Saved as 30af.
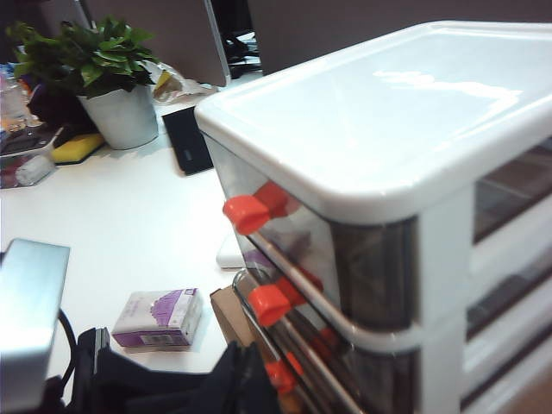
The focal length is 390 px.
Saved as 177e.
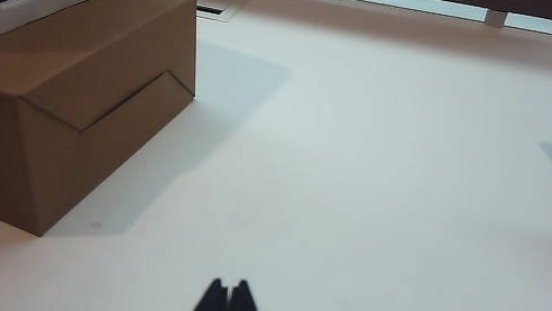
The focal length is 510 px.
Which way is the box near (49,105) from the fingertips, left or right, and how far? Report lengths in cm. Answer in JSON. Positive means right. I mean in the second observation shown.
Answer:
{"right_cm": -11}
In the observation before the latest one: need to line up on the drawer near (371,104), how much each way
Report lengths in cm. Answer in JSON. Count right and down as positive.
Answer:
{"right_cm": 4, "down_cm": -4}
